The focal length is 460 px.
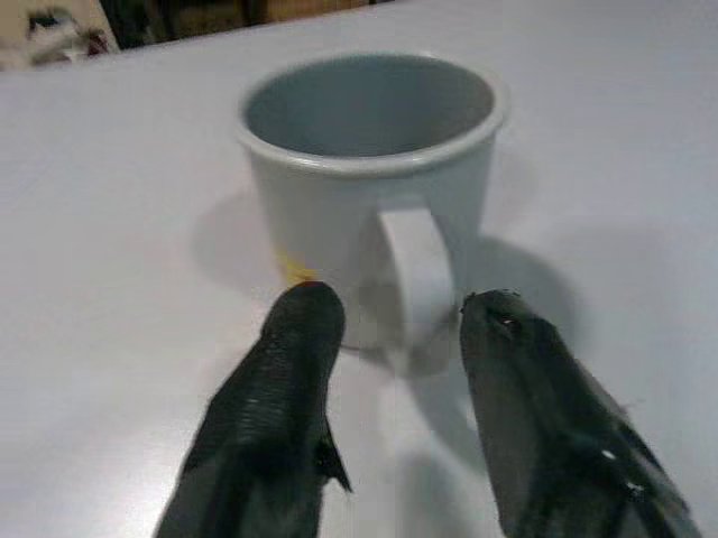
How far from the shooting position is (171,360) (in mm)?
162

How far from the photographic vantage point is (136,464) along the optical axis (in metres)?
0.14

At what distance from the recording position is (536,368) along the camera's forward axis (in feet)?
0.22

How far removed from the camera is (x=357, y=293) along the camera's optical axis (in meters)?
0.14

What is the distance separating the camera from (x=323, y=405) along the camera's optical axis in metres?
0.07

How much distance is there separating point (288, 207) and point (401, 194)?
1.20 inches

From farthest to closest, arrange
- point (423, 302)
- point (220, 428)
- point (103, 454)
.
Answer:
1. point (103, 454)
2. point (423, 302)
3. point (220, 428)

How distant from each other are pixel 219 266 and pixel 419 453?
112 millimetres

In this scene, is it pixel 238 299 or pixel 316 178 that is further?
pixel 238 299

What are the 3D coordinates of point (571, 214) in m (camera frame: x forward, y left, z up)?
(0.204, -0.093, 0.024)

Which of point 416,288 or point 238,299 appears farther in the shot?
point 238,299

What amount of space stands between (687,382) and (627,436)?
0.11 meters

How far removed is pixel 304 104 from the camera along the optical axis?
167mm

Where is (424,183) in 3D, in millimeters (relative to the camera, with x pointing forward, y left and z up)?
(114, -15, 21)

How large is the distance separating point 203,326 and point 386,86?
112 millimetres

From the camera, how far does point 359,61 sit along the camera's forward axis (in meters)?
0.16

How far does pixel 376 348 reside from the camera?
15.5cm

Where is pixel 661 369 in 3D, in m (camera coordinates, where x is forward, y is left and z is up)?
(0.148, -0.098, -0.033)

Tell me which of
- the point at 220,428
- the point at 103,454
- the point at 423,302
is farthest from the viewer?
the point at 103,454

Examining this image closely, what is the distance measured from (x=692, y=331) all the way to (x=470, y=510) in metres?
0.10

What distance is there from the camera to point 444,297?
0.324 feet

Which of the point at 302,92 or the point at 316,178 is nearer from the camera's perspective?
the point at 316,178

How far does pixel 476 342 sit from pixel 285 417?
4.1cm
